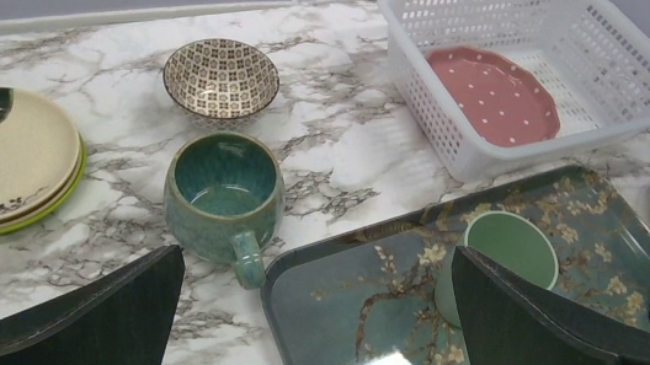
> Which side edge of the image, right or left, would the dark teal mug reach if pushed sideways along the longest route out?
right
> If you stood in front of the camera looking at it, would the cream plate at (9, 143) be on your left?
no
